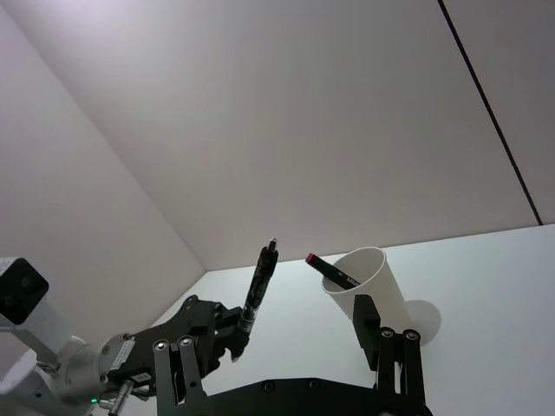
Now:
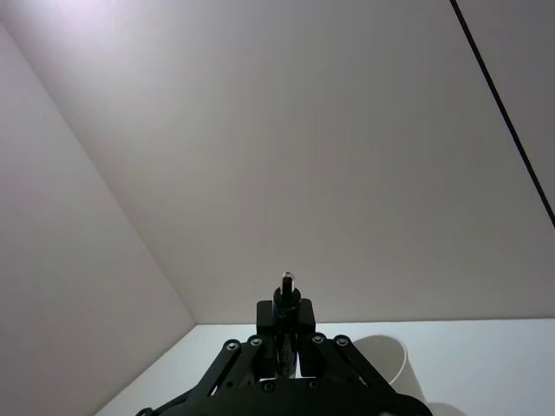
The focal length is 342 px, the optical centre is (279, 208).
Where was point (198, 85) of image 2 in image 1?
[196, 43]
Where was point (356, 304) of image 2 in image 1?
[349, 232]
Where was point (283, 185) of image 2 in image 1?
[279, 131]
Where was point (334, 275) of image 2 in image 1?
[329, 208]
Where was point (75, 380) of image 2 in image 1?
[111, 317]
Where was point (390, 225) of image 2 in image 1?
[374, 159]
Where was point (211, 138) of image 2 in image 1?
[211, 93]
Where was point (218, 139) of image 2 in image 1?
[218, 93]
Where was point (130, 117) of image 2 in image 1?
[133, 78]
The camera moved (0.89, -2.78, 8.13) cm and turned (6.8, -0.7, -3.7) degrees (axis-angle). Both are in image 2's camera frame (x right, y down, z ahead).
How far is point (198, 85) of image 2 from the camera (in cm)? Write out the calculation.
Same point in image 1: (196, 43)
Lens distortion: small
With the camera's turn undone = (196, 43) rotated by (-6.8, 0.7, 3.7) degrees = (213, 86)
Shift in x = 213 - 198 = 15 px
Pixels from centre = 213 - 279 = -66 px
Depth = (focal length * move right - pixels from centre * move ahead) / shift = (342 * 0.89 - (-66) * 8.13) / 15 = (304.38 - (-536.58)) / 15 = 840.96 / 15 = 56.1 cm
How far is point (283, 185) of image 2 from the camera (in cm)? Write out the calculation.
Same point in image 1: (279, 131)
Lens distortion: small
With the camera's turn undone = (279, 131) rotated by (-6.8, 0.7, 3.7) degrees = (287, 173)
Shift in y = 173 - 185 = -12 px
Pixels from centre = 173 - 208 = -35 px
Depth = (focal length * move down - pixels from centre * move ahead) / shift = (342 * (-2.78) - (-35) * 8.13) / (-12) = (-950.76 - (-284.55)) / (-12) = -666.21 / (-12) = 55.5 cm
